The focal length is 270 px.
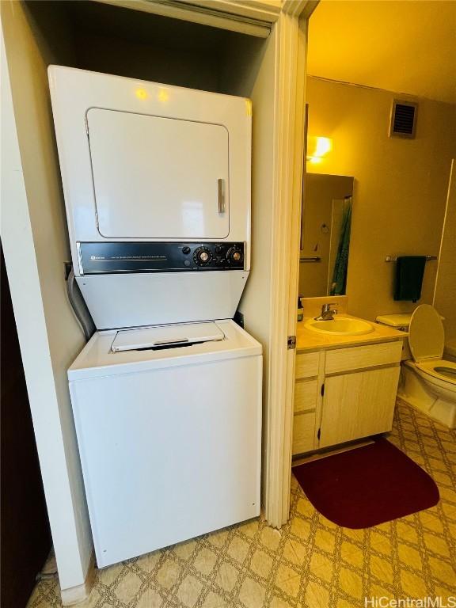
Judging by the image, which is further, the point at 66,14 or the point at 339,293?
the point at 339,293

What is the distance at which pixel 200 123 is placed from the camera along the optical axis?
3.67ft

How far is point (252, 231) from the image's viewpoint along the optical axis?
52.1 inches

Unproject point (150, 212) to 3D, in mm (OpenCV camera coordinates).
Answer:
(-327, -384, 1122)

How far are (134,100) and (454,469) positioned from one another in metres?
2.62

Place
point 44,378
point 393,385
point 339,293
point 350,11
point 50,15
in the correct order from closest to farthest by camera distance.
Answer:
point 44,378 → point 50,15 → point 350,11 → point 393,385 → point 339,293

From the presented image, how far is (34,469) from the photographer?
1.15 metres

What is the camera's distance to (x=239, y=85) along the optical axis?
1351 millimetres

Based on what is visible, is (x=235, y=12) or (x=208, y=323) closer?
(x=235, y=12)

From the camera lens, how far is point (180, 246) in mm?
1186

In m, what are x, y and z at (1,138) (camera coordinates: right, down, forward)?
(-0.65, -0.47, 0.77)

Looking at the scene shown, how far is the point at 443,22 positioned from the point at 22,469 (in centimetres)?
291

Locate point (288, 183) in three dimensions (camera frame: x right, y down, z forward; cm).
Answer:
(24, -48, 106)

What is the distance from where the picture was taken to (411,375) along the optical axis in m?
2.36

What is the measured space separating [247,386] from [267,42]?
54.9 inches

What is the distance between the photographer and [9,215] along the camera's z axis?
2.63 ft

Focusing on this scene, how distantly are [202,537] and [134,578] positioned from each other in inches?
12.4

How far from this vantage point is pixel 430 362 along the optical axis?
7.34ft

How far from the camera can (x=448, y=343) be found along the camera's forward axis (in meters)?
2.67

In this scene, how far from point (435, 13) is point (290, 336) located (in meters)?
1.79

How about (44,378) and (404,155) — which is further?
(404,155)

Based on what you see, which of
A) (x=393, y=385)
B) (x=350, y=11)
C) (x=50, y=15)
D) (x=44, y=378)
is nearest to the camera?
(x=44, y=378)

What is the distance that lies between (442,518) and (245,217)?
1.82 m
